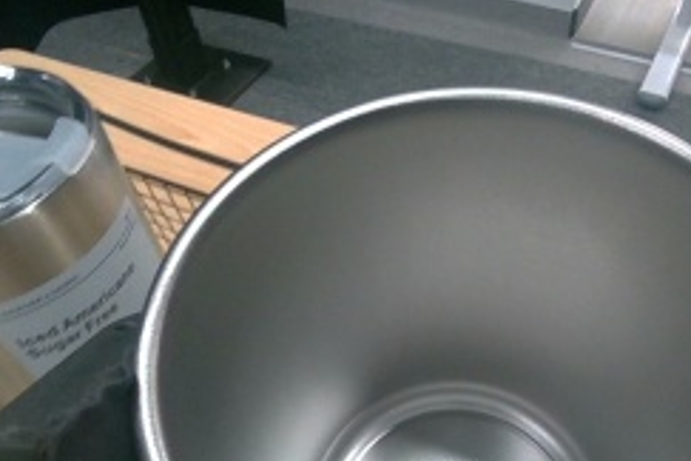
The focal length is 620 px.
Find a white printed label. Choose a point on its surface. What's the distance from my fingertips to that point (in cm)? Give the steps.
Where the fingertips would meet: at (468, 331), depth ≈ 11.2 cm
White printed label: at (46, 320), depth ≈ 19.5 cm
Ahead = object depth − fingertip depth = 19.5 − 11.2 = 8.3 cm
Right of the fingertips ≈ -12.7 cm
Down from the fingertips ≈ 0.1 cm
Straight-line distance = √(ahead² + right² + down²) = √(8.3² + (-12.7)² + 0.1²) = 15.2 cm
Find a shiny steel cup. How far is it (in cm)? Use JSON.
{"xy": [501, 419], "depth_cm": 12.1}
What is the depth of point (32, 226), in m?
0.177
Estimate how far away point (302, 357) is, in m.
0.097
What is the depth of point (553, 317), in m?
0.103
